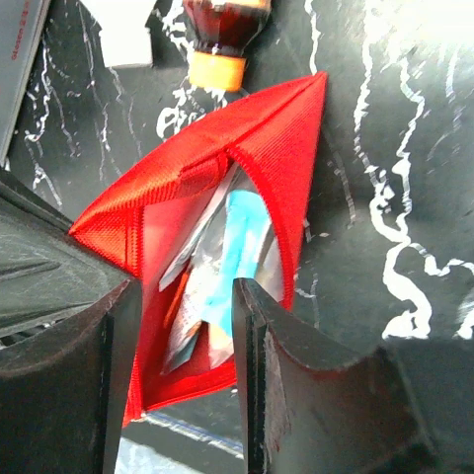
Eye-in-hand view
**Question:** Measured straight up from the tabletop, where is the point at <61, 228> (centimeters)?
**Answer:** 12.3 cm

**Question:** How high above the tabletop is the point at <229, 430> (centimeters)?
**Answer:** 0.0 cm

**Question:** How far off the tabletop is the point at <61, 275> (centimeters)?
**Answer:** 13.1 cm

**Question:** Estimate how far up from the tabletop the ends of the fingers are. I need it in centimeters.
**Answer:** 11.5 cm

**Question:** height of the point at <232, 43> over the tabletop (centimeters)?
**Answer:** 2.9 cm

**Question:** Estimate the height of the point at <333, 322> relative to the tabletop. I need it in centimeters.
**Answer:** 0.0 cm

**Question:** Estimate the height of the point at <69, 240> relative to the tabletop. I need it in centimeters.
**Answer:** 12.6 cm

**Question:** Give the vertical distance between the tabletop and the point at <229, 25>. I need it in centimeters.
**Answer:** 3.5 cm

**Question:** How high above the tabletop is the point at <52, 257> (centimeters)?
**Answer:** 13.3 cm

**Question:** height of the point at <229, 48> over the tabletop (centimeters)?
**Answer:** 2.9 cm

